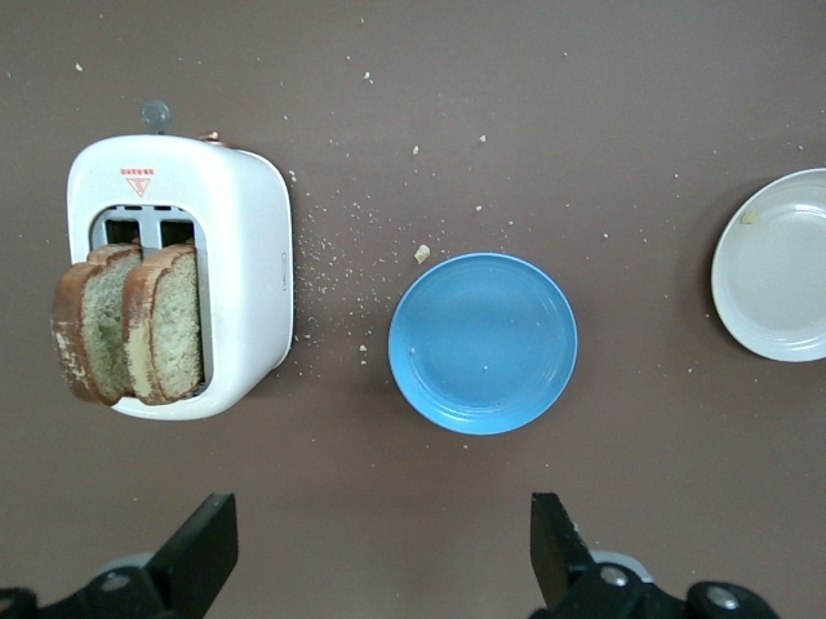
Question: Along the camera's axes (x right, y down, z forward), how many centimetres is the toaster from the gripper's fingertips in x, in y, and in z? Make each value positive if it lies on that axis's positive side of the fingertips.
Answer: (-17.7, -15.3, 19.7)

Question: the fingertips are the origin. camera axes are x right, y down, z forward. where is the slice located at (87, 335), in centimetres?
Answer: (-20.3, -4.9, 15.6)

